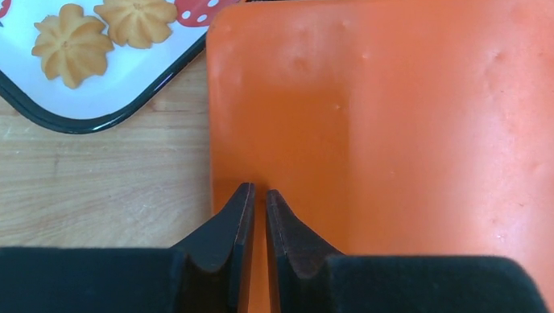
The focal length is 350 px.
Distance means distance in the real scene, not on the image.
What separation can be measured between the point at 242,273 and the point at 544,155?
153mm

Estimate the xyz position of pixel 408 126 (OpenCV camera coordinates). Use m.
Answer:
(0.058, -0.013, 0.157)

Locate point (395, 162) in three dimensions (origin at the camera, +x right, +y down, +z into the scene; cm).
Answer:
(5.3, 0.2, 15.9)

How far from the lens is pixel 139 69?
201 millimetres

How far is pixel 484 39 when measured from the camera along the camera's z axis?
0.504ft

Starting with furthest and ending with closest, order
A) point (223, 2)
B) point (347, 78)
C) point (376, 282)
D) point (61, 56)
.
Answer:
point (223, 2), point (61, 56), point (347, 78), point (376, 282)

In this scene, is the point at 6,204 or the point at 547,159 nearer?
the point at 547,159

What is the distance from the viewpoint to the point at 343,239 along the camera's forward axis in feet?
0.53

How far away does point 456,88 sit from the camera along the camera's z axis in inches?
6.11

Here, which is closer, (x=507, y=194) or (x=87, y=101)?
(x=507, y=194)

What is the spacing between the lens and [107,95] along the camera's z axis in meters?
0.20

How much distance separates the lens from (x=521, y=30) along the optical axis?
0.504 feet

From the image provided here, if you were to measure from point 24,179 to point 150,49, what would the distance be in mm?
105

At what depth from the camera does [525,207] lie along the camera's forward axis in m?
0.17

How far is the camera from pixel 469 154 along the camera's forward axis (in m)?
0.16

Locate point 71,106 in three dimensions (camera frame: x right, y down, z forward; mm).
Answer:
(-116, -28, 188)

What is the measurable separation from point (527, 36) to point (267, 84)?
4.52 inches

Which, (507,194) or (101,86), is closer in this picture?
(507,194)

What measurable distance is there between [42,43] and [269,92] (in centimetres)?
14.1

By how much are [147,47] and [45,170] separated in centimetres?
9.4

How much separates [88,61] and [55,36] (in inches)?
0.91

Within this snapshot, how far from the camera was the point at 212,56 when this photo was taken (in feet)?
0.48

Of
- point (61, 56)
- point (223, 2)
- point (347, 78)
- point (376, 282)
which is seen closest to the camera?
point (376, 282)
